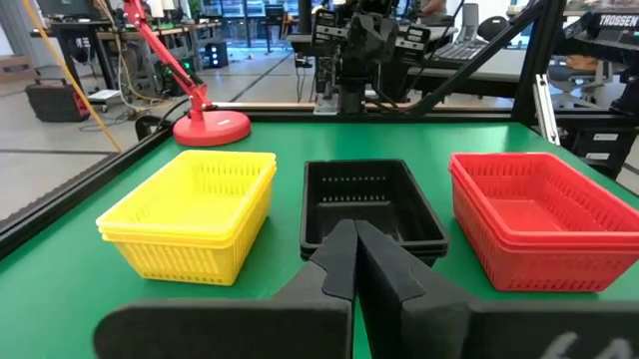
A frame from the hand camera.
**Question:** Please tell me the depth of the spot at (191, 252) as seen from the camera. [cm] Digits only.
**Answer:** 25.1

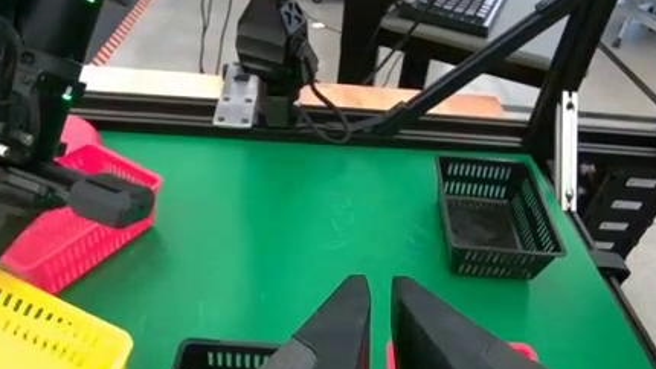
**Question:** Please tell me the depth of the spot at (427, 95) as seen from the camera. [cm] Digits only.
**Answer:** 63.0

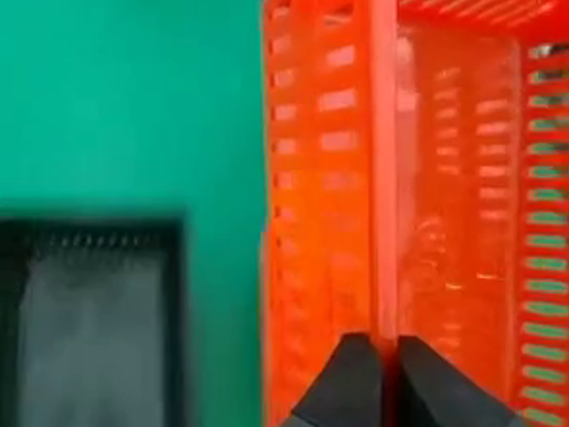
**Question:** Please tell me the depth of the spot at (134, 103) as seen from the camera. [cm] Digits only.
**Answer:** 46.2

